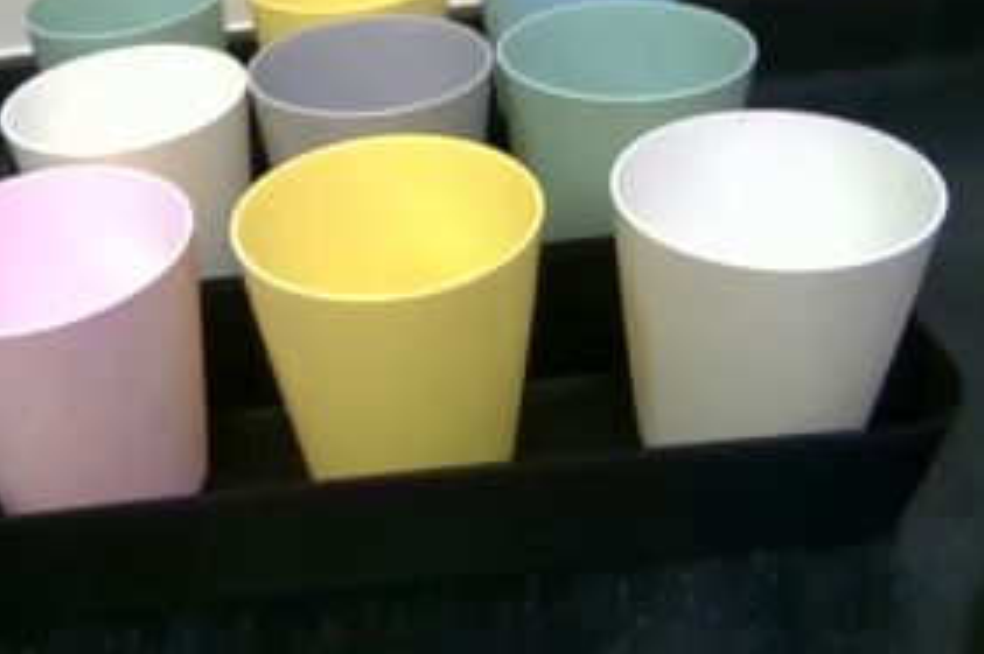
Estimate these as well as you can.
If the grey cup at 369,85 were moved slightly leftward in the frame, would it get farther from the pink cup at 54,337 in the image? No.
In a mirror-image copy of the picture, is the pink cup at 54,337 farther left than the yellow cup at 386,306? No.
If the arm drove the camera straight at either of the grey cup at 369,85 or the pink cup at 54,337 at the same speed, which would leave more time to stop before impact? The grey cup.
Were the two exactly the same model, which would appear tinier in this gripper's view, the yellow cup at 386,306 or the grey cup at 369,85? The grey cup.
